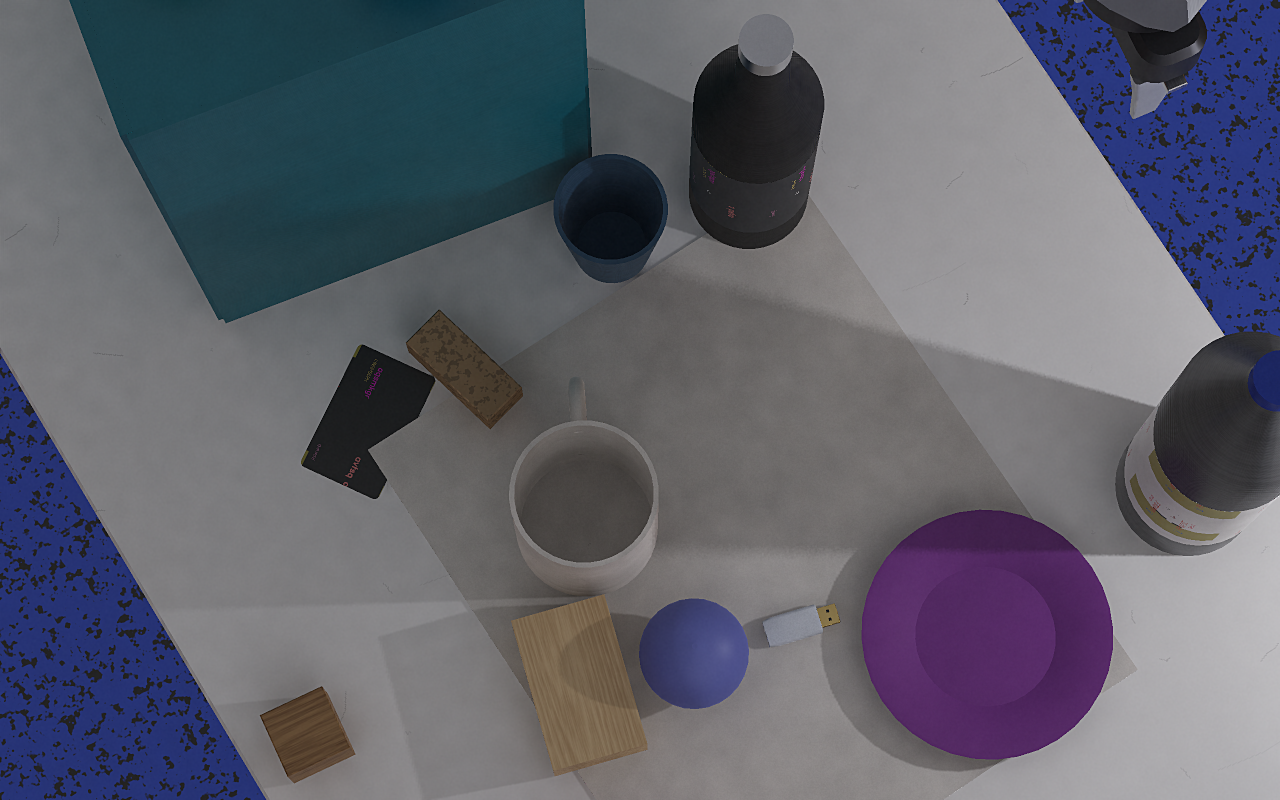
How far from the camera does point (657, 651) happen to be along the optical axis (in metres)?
1.957

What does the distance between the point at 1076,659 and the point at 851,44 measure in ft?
1.376

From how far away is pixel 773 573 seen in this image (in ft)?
6.646

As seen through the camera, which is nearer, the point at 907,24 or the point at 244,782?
the point at 907,24

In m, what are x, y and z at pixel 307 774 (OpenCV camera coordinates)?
(-0.202, 0.227, 1.988)

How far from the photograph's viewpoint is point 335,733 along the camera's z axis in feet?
6.447

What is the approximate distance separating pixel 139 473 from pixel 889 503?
1.533ft

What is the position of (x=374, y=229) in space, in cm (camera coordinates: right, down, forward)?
(-16.1, -10.4, 198.9)

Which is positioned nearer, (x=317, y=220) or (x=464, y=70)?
(x=464, y=70)

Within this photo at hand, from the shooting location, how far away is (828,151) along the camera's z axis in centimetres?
208.4

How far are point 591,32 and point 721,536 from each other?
0.338m

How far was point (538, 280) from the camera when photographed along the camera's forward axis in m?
2.067

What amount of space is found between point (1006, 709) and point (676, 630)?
21.4cm

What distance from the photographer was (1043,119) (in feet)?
6.853

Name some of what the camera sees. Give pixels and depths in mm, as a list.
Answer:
- block [579, 685]: 1977 mm
- cup [610, 215]: 2071 mm

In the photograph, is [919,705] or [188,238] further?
[919,705]

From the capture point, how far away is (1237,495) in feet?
6.006

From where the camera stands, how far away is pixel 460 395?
2.025m
